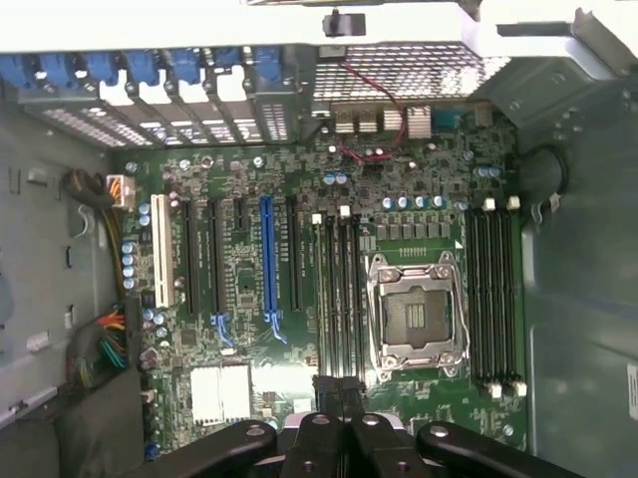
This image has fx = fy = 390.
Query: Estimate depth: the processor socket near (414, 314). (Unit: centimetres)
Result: approximately 32.2cm
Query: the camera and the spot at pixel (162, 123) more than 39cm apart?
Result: no
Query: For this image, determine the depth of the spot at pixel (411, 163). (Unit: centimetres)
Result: approximately 31.2cm
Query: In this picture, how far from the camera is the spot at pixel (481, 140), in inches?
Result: approximately 12.9in
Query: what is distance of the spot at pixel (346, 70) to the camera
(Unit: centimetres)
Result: approximately 23.1cm
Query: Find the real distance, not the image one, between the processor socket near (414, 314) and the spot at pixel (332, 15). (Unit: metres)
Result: approximately 0.232m
